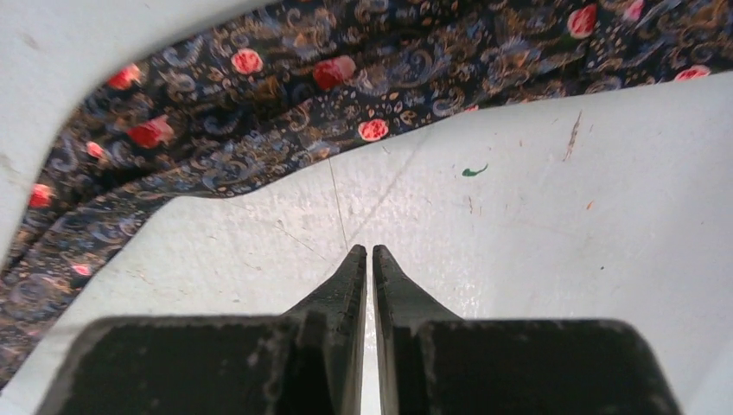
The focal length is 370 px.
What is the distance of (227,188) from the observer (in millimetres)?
171

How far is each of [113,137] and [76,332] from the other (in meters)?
0.175

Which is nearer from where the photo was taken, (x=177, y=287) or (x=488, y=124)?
(x=488, y=124)

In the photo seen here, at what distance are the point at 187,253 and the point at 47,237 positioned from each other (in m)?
0.069

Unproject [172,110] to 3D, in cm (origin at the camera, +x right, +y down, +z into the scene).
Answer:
(-8.8, -4.4, 16.4)

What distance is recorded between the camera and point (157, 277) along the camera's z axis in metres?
0.225

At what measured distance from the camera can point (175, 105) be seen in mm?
164

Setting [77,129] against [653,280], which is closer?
[77,129]

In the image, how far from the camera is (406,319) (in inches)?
2.99

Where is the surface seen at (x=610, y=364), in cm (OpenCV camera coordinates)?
(2.1, 1.3, 3.1)

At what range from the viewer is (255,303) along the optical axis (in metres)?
0.233

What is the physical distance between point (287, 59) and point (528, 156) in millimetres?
117

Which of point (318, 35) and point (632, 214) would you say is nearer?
point (318, 35)

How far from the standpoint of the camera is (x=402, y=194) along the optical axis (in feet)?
0.616

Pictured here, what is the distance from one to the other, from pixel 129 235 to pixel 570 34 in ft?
0.751

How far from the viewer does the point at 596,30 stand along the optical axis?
131 millimetres

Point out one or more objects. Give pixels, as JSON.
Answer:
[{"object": "tie", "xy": [286, 112]}]

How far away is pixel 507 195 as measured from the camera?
0.185 m
